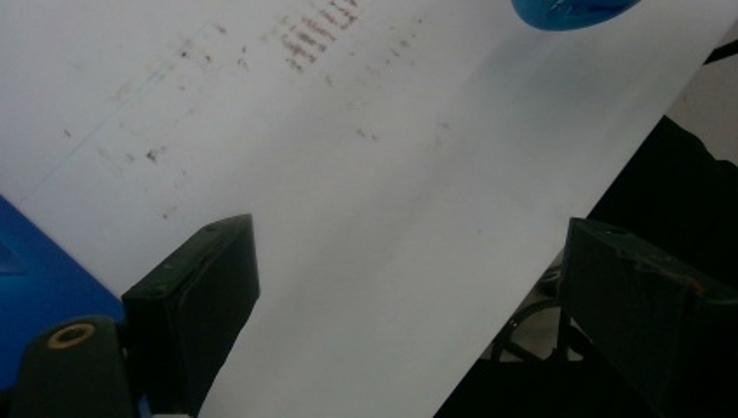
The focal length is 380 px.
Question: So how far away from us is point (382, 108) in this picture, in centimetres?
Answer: 27.2

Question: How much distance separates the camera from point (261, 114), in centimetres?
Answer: 26.4

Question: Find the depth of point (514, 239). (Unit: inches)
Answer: 10.5

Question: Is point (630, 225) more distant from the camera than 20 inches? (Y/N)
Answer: N

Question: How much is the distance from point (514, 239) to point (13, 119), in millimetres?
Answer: 352

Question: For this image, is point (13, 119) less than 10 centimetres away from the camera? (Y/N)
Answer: N

